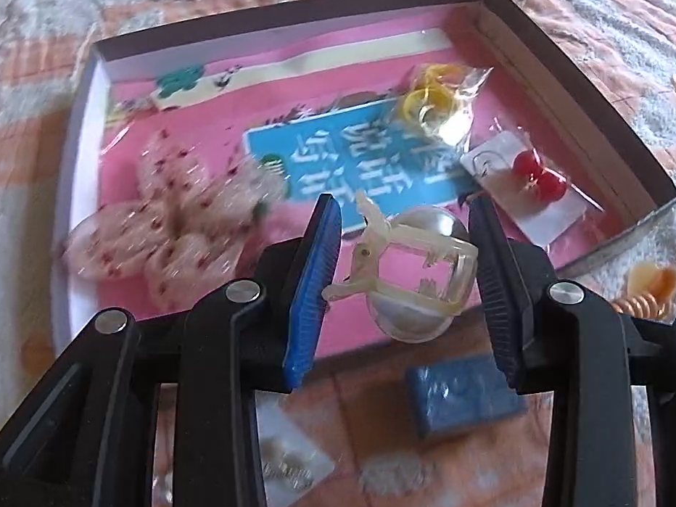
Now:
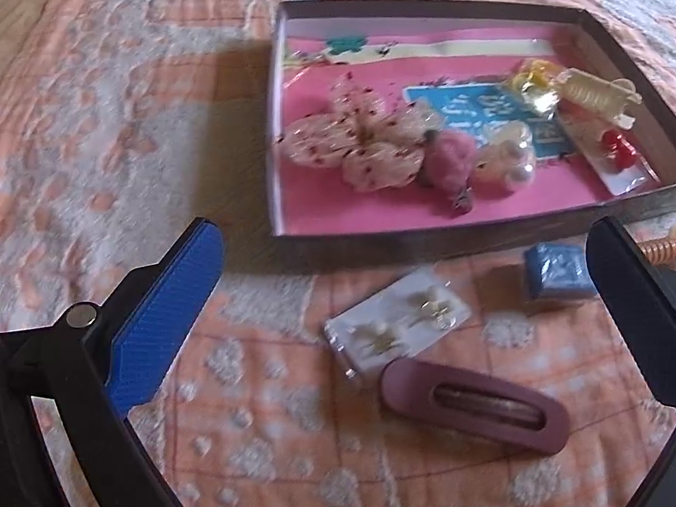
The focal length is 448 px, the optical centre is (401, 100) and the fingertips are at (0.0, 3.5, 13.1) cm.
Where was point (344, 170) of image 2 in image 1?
[147, 280]
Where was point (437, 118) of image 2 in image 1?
[274, 181]
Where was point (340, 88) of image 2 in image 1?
[151, 154]
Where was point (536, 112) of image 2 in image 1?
[425, 138]
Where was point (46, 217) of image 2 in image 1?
out of view
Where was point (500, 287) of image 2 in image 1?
[379, 416]
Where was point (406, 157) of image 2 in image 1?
[215, 261]
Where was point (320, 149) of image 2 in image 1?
[116, 255]
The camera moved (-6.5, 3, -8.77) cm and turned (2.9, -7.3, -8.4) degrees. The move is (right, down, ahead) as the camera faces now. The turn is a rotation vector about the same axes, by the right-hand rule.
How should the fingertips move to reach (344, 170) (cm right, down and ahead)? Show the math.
Match in image 1: (147, 280)
Lens distortion: too large to triangulate
Estimated depth ≈ 25.5 cm
Right of the camera = (x - centre x) × depth / focal length = (344 - 401) × 25.5 / 448 = -3.2 cm
Down from the camera = (y - centre y) × depth / focal length = (170 - 100) × 25.5 / 448 = 4.0 cm
Offset = (right, down, depth) - fingertips = (-3.2, 4.0, 25.5) - (0.0, 3.5, 13.1) = (-3.2, 0.5, 12.4) cm
Is that point where the fingertips would close? no
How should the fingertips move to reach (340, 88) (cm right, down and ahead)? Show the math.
Match in image 1: (151, 154)
Lens distortion: too large to triangulate
Estimated depth ≈ 30.9 cm
Right of the camera = (x - centre x) × depth / focal length = (340 - 401) × 30.9 / 448 = -4.2 cm
Down from the camera = (y - centre y) × depth / focal length = (88 - 100) × 30.9 / 448 = -0.8 cm
Offset = (right, down, depth) - fingertips = (-4.2, -0.8, 30.9) - (0.0, 3.5, 13.1) = (-4.2, -4.3, 17.8) cm
Is that point where the fingertips would close? no
